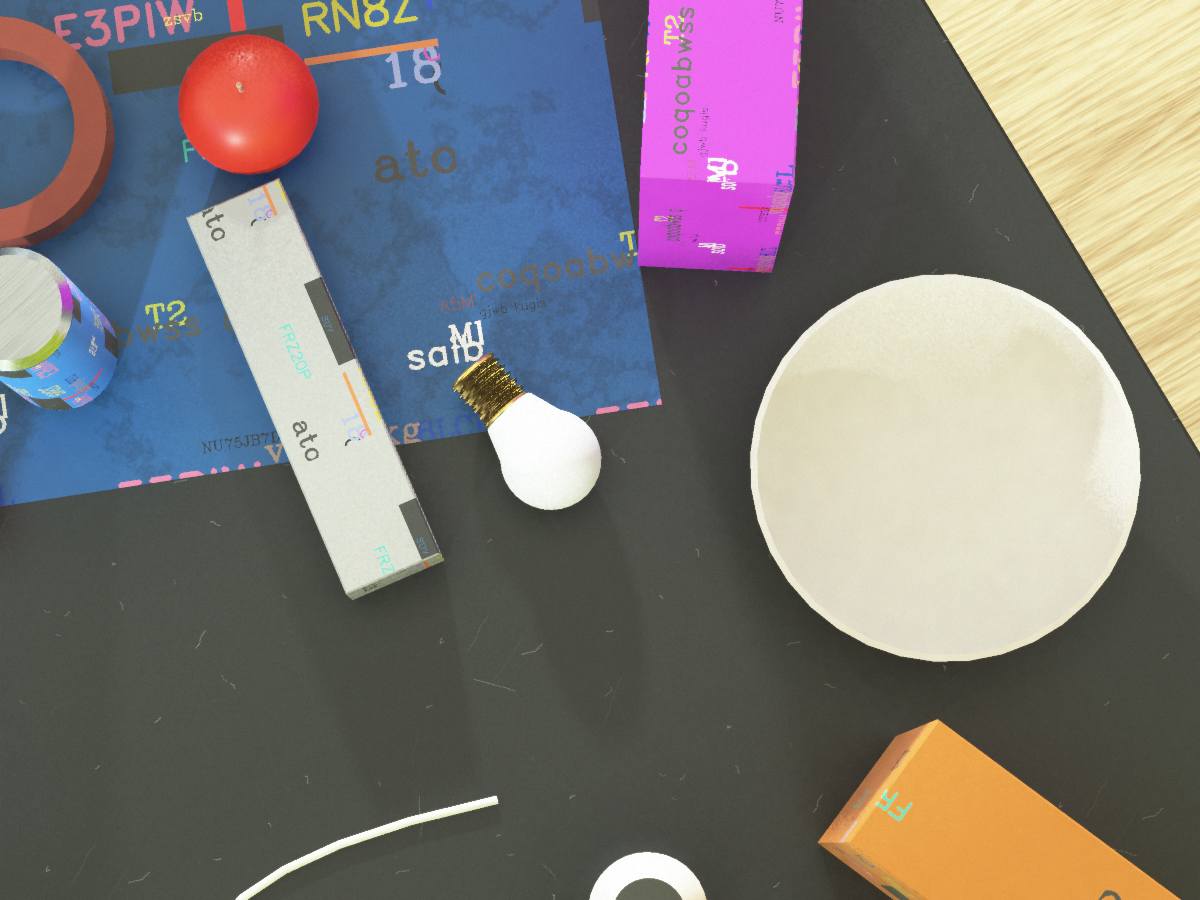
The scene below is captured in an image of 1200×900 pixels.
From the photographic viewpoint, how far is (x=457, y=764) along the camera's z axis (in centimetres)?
149.7

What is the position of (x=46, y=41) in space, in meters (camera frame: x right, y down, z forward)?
(-0.254, -0.188, 1.514)

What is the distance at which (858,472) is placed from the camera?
59.36 inches

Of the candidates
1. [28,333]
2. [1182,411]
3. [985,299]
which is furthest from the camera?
[1182,411]

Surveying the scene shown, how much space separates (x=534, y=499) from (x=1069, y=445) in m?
0.244

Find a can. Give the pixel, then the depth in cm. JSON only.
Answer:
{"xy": [51, 334], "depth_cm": 138.6}

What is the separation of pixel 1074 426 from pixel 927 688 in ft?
0.447

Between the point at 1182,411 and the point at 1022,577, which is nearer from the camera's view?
the point at 1022,577

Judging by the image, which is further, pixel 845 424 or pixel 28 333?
pixel 845 424

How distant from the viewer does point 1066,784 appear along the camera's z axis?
4.902 feet

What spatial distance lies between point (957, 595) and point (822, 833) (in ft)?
0.406

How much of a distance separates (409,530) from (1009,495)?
10.81 inches

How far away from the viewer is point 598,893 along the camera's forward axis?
4.499ft

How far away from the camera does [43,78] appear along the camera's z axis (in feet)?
5.040

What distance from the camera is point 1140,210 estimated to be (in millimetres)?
2473

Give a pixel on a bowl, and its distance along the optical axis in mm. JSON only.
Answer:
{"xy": [945, 468], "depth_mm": 1508}

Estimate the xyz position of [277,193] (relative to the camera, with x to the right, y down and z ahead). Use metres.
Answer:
(-0.146, -0.116, 1.492)

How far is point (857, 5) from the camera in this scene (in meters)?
1.538

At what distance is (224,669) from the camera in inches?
59.17
